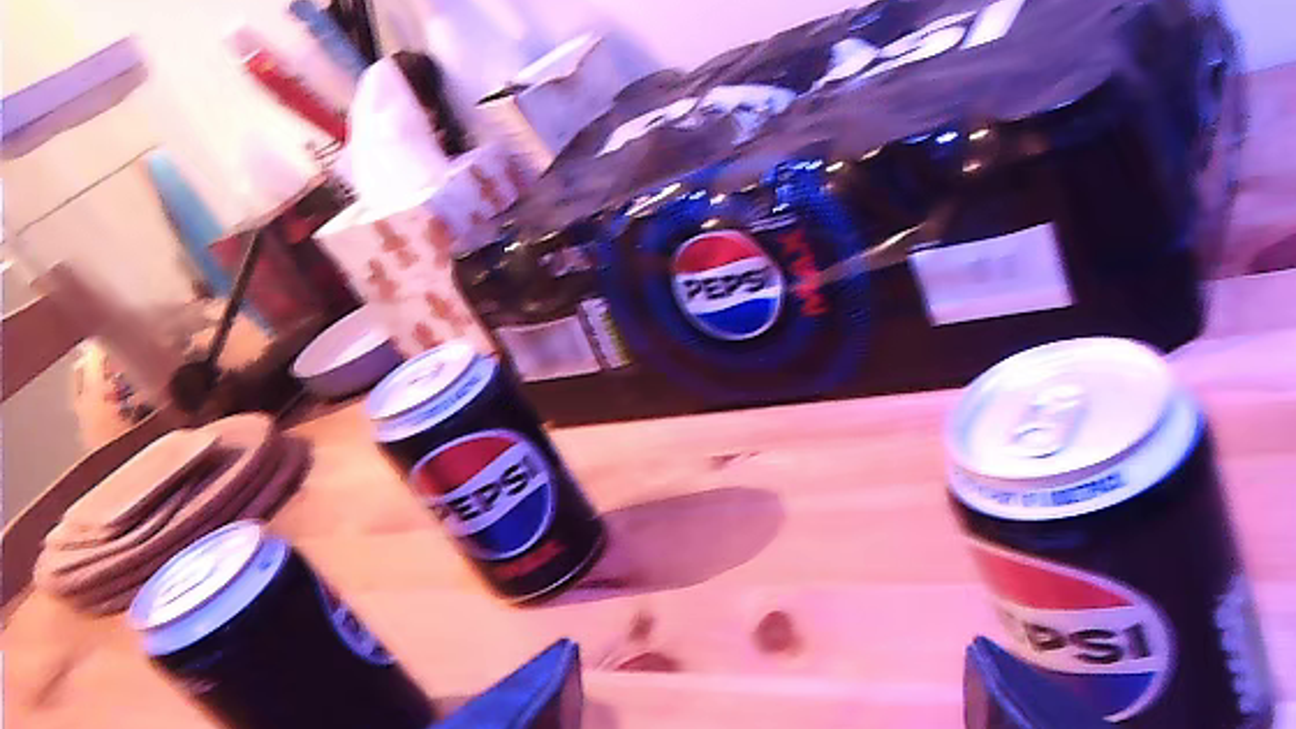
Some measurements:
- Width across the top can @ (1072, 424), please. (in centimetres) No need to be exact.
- The top can @ (1072, 424): about 6 cm.
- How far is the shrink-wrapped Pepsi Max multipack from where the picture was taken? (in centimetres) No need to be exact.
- About 43 cm.
